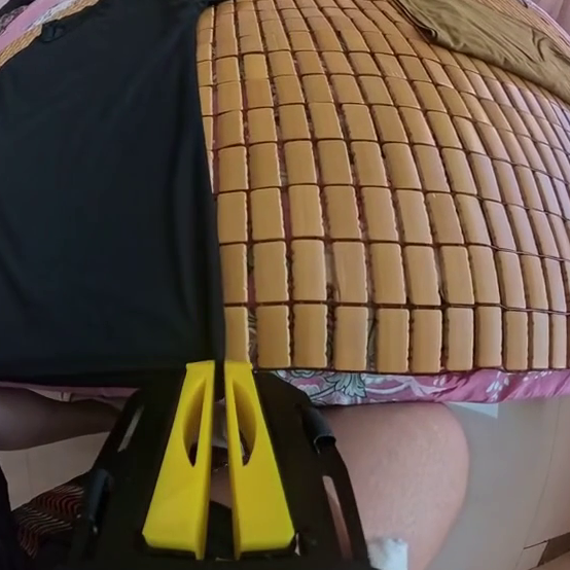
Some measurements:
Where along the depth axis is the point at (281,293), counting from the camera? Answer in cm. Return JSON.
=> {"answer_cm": 17.8}
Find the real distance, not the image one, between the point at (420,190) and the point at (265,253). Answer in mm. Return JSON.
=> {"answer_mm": 118}
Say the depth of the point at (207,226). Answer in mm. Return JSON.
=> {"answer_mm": 185}
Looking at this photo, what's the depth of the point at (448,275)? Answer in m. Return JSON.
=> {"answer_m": 0.178}
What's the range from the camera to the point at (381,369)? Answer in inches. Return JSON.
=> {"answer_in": 6.6}
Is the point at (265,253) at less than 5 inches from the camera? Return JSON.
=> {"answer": false}
